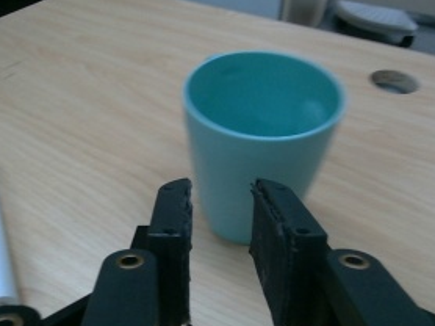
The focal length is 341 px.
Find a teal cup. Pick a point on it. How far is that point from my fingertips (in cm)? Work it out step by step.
Where the fingertips would meet: at (220, 204), depth ≈ 11.2 cm
Teal cup: at (262, 138), depth ≈ 15.8 cm
Forward = object depth − fingertip depth = 15.8 − 11.2 = 4.6 cm
Right of the fingertips ≈ 2.3 cm
Down from the fingertips ≈ -2.8 cm
Total distance = √(forward² + right² + down²) = √(4.6² + 2.3² + (-2.8)²) = 5.9 cm
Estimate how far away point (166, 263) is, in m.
0.076
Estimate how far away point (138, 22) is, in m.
0.497
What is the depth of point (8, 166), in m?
0.294
